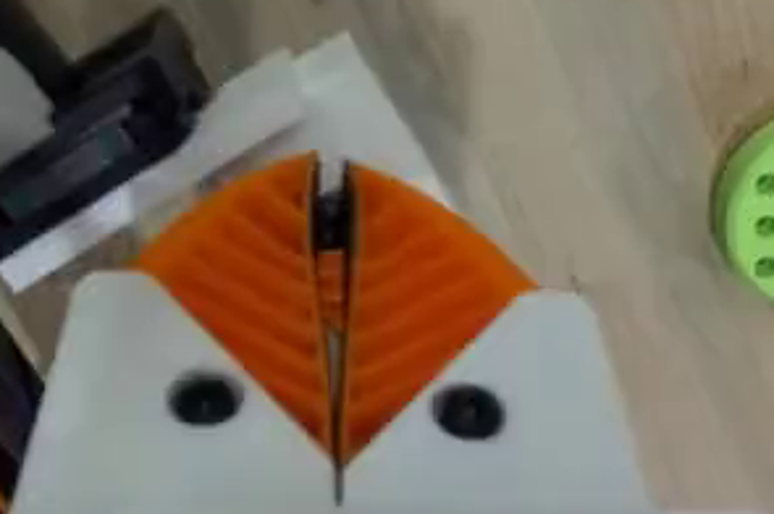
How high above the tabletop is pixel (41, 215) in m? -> It's 0.204 meters up.
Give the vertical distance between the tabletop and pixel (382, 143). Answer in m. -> It's 0.189 meters up.
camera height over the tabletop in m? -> It's 0.379 meters up.
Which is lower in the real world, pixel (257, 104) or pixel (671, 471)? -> Pixel (671, 471) is lower.
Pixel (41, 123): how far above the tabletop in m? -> It's 0.204 meters up.
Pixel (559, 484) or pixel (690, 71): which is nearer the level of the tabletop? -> It's pixel (690, 71).
